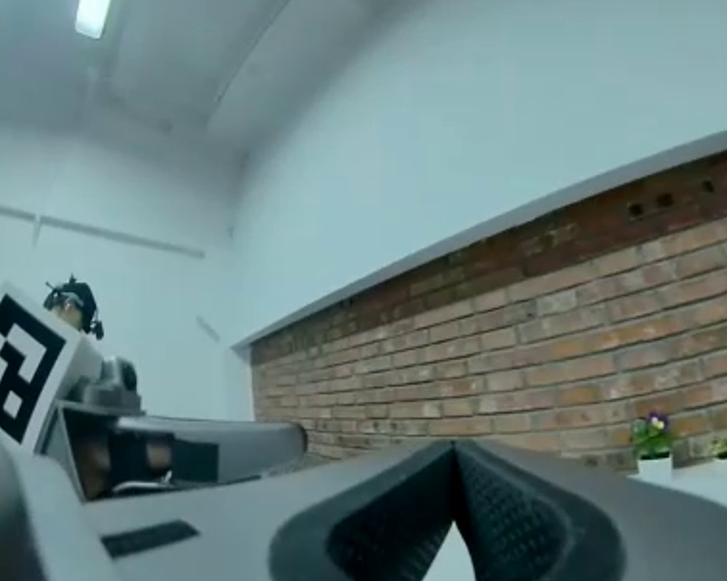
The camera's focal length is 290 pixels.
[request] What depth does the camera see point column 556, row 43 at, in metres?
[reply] I'd say 0.545m.
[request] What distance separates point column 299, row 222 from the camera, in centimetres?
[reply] Looks like 147.2cm.
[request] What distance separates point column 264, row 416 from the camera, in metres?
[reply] That's 1.826m.
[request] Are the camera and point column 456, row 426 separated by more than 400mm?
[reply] yes
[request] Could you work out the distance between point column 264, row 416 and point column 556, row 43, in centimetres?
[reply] The distance is about 228.8cm.
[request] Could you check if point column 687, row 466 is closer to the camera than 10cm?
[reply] no
